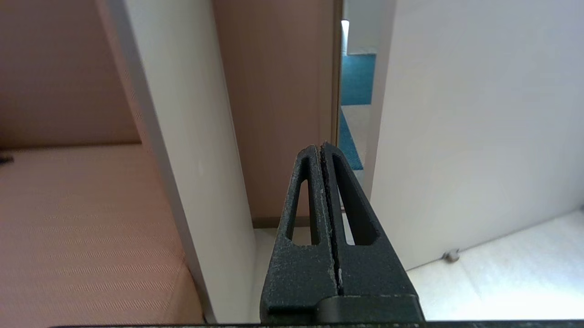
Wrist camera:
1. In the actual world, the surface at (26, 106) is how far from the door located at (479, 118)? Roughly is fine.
~1082 mm.
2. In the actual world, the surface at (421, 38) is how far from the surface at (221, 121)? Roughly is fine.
~431 mm.
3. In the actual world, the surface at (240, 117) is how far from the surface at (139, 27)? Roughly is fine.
~533 mm.
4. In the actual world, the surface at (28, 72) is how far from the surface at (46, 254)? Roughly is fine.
~470 mm.
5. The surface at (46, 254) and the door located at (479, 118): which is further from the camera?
The door located at (479, 118).
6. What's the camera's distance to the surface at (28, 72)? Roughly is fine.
~698 mm.
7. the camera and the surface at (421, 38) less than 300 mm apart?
Nope.
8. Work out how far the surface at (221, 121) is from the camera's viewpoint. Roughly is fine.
~672 mm.
